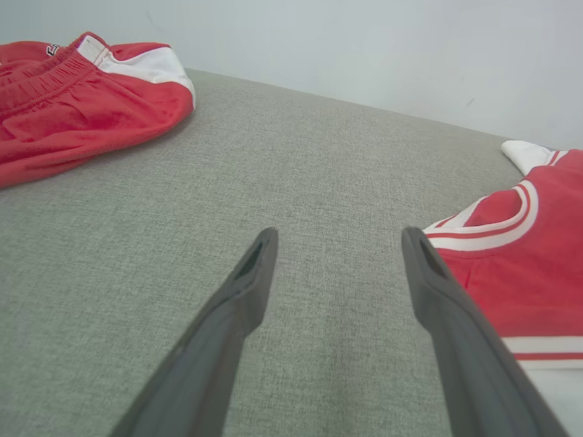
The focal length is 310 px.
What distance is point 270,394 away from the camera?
139mm

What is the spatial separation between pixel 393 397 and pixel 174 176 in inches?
7.86

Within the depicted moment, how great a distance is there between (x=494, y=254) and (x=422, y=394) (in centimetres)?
10.6

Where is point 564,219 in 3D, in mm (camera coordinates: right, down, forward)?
(197, 0, 193)

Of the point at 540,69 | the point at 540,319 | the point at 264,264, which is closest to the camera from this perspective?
the point at 264,264

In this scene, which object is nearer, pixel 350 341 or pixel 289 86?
pixel 350 341

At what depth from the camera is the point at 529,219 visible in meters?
0.191

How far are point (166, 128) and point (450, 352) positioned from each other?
10.04 inches

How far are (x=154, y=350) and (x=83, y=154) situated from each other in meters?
0.148

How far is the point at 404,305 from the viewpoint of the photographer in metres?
0.169

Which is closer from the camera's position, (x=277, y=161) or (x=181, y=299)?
(x=181, y=299)

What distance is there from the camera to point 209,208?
0.694 ft

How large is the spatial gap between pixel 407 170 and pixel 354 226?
9.6 centimetres

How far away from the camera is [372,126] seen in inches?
13.37

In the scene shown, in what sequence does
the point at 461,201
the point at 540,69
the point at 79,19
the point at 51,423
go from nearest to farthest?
1. the point at 51,423
2. the point at 461,201
3. the point at 540,69
4. the point at 79,19

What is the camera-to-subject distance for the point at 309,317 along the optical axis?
16.2 cm

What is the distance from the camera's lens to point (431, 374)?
0.472 feet

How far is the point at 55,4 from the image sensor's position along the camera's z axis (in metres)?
0.570

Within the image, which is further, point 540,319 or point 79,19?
point 79,19

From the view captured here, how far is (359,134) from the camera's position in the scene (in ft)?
1.035

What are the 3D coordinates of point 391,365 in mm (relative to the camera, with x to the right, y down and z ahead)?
(51, 75, 147)

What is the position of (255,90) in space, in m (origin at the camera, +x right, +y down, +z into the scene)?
(-0.043, -0.158, 0.389)

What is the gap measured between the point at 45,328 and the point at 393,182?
23.7cm
